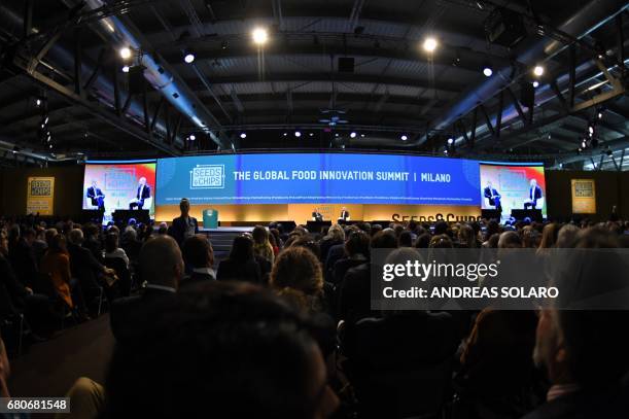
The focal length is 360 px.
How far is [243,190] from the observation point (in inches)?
472

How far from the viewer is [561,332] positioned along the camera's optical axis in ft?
2.70

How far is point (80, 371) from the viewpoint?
3.19 meters

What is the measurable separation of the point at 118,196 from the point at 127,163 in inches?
53.0

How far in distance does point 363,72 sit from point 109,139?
12.2 metres

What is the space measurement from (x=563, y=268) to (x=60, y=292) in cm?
486

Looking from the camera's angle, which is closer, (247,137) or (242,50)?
(242,50)

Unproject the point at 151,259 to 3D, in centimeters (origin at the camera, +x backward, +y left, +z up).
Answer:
(-208, 95, -30)

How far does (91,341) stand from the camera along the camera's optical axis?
3.93 metres

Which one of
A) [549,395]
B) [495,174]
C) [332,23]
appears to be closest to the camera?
[549,395]

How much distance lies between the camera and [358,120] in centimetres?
1360

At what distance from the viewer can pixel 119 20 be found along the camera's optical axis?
20.9 ft

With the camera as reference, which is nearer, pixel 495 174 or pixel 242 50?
pixel 242 50

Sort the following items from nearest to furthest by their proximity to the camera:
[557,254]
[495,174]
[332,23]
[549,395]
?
[549,395], [557,254], [332,23], [495,174]

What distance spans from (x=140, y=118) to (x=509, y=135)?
40.7 feet

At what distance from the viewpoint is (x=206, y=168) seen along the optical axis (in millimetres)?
12175

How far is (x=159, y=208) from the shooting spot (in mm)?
12992

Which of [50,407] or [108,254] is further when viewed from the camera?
[108,254]

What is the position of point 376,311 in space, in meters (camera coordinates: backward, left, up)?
(-2.58, -0.45, -0.74)

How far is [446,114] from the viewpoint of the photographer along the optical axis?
38.1ft

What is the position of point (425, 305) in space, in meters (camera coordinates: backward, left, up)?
(-1.82, -0.57, -0.49)

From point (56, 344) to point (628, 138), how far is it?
57.1ft

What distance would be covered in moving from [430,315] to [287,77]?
30.8ft
